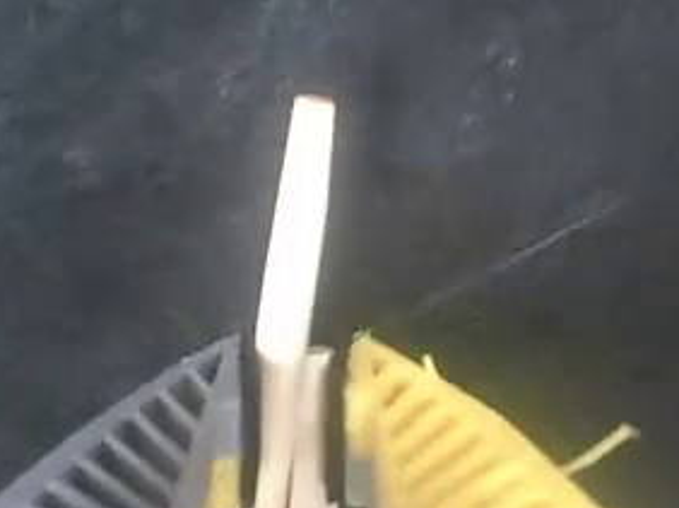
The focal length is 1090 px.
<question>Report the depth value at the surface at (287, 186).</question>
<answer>127 mm</answer>
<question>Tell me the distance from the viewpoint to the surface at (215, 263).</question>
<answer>133 mm</answer>
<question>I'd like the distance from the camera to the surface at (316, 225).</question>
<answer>128 mm</answer>
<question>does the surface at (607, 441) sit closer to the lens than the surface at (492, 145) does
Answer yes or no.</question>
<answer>no</answer>
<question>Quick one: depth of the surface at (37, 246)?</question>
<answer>133 mm</answer>
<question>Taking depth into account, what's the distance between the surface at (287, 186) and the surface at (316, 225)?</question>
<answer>6 mm</answer>
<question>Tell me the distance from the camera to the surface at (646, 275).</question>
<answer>132 mm</answer>
